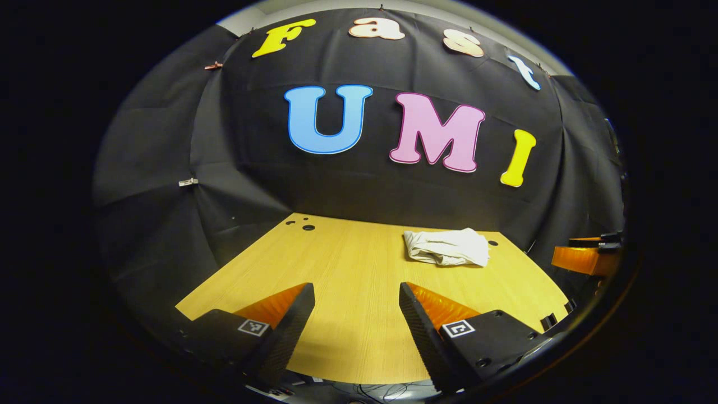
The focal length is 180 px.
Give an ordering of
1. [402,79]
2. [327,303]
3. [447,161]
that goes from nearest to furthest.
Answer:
[327,303] → [402,79] → [447,161]

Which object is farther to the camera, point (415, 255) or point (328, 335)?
point (415, 255)

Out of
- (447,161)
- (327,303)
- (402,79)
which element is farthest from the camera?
(447,161)

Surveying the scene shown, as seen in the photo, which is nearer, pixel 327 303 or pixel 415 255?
pixel 327 303

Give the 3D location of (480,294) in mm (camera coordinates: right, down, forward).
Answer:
(364, 301, 386)

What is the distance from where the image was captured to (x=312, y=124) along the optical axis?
59.7cm

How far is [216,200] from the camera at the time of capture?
66.8 cm

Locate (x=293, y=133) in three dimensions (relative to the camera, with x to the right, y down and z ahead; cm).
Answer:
(-26.1, -32.3, 62.1)

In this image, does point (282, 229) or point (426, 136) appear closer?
point (426, 136)

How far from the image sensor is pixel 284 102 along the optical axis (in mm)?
555

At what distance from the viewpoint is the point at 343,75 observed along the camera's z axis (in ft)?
1.595

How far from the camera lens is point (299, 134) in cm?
62.0

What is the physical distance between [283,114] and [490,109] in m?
0.824

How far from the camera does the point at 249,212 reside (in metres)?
0.800

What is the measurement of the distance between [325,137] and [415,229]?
0.603 m

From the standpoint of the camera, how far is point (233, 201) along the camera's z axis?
0.734 m

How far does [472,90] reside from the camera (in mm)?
440

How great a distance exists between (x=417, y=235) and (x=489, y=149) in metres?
0.500

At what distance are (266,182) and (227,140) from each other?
327mm

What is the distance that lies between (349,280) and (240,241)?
2.209 feet

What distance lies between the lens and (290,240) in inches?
25.10

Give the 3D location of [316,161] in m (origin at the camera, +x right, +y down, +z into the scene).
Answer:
(-0.171, -0.201, 0.686)

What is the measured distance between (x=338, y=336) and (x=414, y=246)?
421 millimetres
